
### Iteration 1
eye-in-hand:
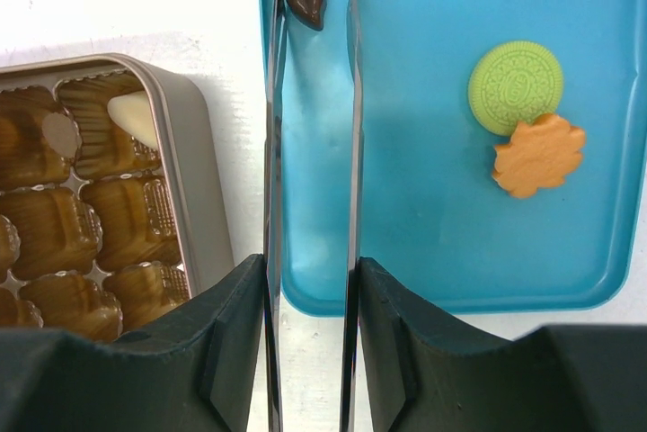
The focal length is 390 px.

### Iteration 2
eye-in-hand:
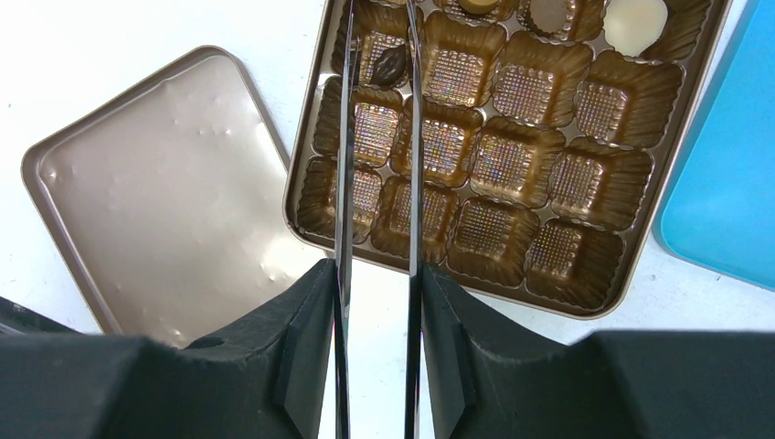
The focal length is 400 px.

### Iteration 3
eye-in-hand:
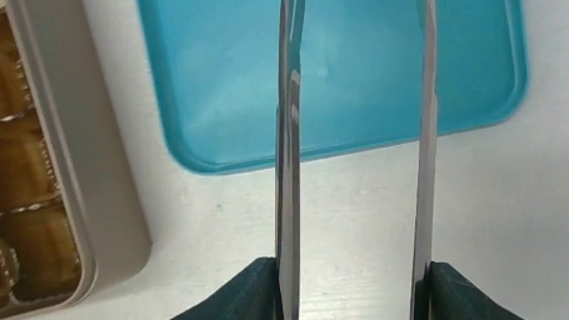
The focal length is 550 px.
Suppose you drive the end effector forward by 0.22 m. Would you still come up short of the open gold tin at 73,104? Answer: no
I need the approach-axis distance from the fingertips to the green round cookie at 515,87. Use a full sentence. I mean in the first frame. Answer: The forward offset of the green round cookie at 515,87 from the gripper's fingertips along the approach axis is 0.085 m.
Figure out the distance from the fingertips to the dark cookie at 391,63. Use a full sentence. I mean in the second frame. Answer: The dark cookie at 391,63 lies roughly 0.144 m from the fingertips.
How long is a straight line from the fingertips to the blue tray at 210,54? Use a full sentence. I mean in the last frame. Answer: From the fingertips, the distance to the blue tray at 210,54 comes to 0.179 m.
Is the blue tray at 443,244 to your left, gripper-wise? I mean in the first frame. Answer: no
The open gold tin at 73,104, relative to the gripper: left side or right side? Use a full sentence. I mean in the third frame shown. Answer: The open gold tin at 73,104 is positioned to the gripper's left.
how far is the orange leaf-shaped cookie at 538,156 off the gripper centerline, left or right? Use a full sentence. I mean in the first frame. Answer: Measured sideways from the fingers, the position of the orange leaf-shaped cookie at 538,156 is 0.108 m right.
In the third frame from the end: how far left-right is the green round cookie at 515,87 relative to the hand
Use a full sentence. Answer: Laterally, the green round cookie at 515,87 lies away from the gripper tips by 0.098 m right.
